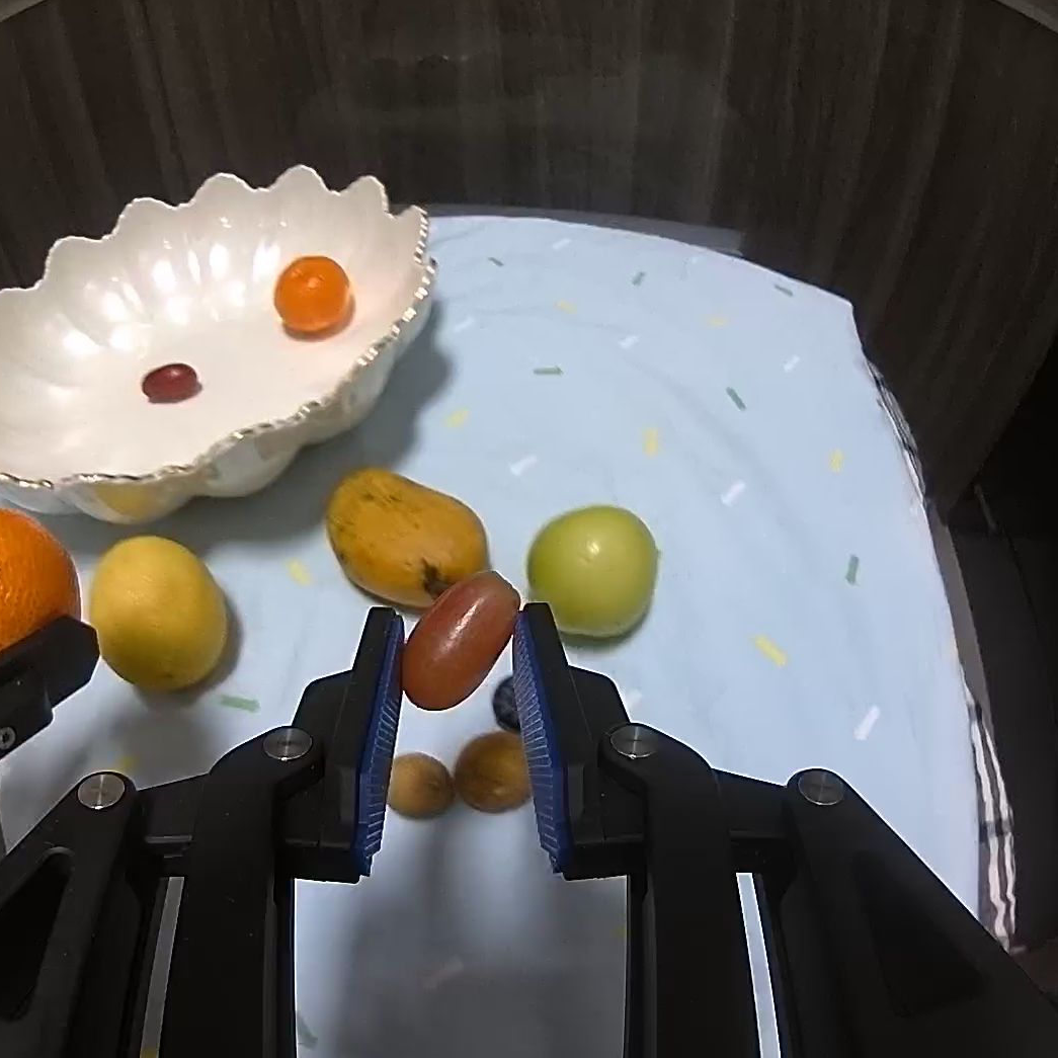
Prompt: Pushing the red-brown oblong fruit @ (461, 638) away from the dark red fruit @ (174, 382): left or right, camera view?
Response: right

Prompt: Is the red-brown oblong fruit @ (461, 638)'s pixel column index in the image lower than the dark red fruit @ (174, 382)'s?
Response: no

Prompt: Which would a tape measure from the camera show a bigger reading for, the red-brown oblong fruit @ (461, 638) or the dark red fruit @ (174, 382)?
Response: the dark red fruit

